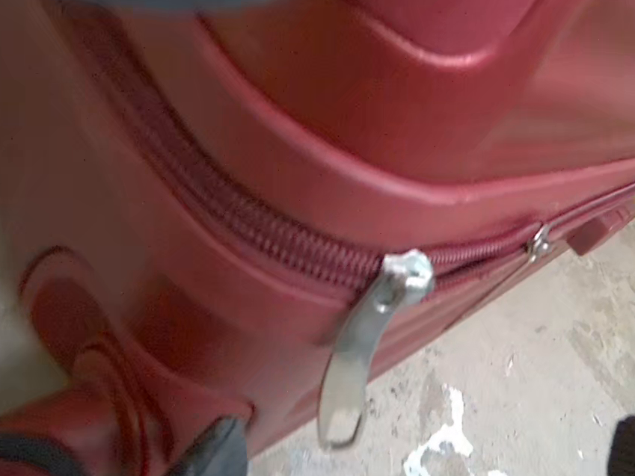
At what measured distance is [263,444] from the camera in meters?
0.165

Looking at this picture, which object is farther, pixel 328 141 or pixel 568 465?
pixel 568 465

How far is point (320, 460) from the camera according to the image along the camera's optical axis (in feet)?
0.723

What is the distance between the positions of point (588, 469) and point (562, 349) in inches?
3.29

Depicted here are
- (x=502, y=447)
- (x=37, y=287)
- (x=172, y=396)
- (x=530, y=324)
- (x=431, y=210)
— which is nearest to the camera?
(x=431, y=210)

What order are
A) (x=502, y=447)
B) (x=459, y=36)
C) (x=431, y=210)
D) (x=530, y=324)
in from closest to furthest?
1. (x=459, y=36)
2. (x=431, y=210)
3. (x=502, y=447)
4. (x=530, y=324)

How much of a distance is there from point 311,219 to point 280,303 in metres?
0.018

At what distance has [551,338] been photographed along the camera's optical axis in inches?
13.79

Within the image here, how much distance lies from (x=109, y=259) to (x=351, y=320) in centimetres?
6.0

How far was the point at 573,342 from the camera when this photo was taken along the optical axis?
0.360 metres

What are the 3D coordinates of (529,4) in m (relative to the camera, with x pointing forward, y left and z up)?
(0.069, -0.033, 0.034)

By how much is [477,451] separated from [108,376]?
182 millimetres

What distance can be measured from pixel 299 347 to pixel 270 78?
2.28 inches

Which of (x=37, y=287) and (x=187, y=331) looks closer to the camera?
(x=187, y=331)

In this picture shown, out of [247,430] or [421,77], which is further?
[247,430]

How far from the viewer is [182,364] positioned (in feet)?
0.420

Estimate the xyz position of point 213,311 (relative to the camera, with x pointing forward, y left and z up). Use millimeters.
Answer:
(111, 19, -13)

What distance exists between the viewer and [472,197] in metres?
0.109

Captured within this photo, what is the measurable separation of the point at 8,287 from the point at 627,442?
0.679 ft

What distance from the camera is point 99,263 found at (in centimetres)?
13.8

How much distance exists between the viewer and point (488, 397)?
285 millimetres

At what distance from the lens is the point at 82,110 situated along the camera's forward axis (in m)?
0.123

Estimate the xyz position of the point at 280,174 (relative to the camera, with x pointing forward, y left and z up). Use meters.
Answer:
(0.091, 0.006, 0.011)
